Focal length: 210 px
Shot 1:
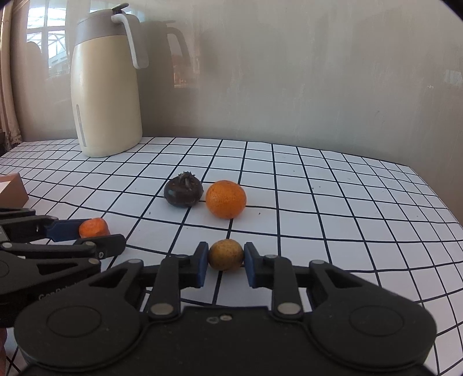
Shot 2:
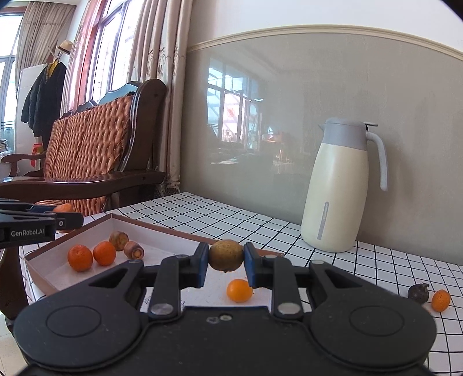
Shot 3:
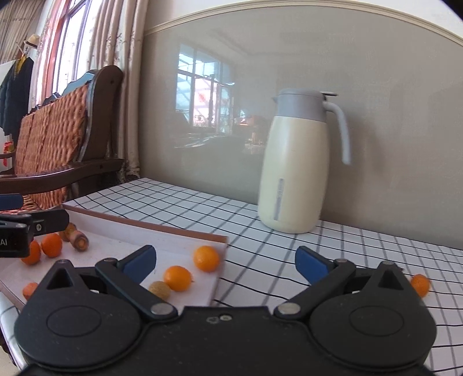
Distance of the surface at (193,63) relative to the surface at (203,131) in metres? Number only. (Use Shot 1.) 0.147
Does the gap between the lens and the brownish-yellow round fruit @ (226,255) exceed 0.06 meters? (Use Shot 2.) Yes
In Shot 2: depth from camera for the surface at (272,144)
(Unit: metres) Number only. 0.595
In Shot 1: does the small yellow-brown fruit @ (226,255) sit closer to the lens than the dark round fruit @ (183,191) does Yes
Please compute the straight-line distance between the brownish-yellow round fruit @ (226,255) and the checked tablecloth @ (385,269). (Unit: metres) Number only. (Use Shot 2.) 0.395
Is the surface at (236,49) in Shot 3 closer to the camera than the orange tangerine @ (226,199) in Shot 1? No
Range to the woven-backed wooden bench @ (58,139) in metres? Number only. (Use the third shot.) 0.656
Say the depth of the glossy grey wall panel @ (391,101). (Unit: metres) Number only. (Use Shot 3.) 0.350
